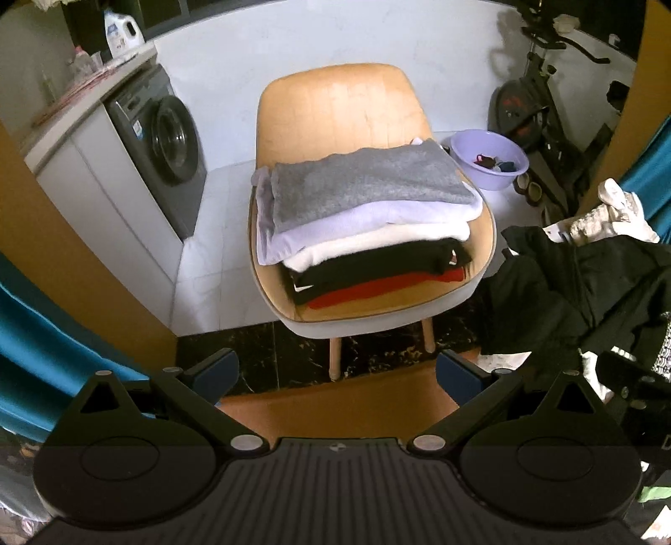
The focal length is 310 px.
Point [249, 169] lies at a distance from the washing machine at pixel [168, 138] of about 57.2 centimeters.
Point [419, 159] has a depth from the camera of 62.6 centimeters.
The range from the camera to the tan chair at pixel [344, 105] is 69.8 centimeters.
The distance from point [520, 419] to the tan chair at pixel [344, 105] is 78.7 centimeters.
